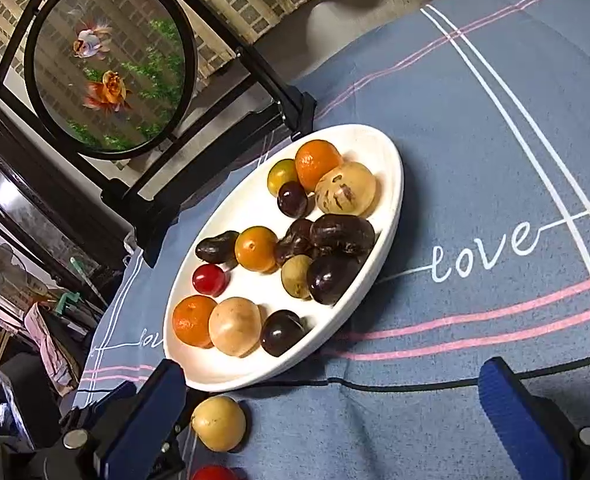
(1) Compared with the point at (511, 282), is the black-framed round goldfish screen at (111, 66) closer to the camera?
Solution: No.
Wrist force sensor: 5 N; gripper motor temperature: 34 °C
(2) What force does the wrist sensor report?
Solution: 5 N
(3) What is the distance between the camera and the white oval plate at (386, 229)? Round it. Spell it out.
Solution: Nineteen centimetres.
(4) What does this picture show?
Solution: A robot gripper is over a table with a blue cloth, where a white oval plate holds assorted round and oblong fruit- and vegetable-like items, with a round black-framed decorative screen behind.
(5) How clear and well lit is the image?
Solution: The scene is evenly lit and the main objects are reasonably clear.
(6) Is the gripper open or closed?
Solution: Open
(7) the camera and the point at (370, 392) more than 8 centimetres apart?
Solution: Yes.
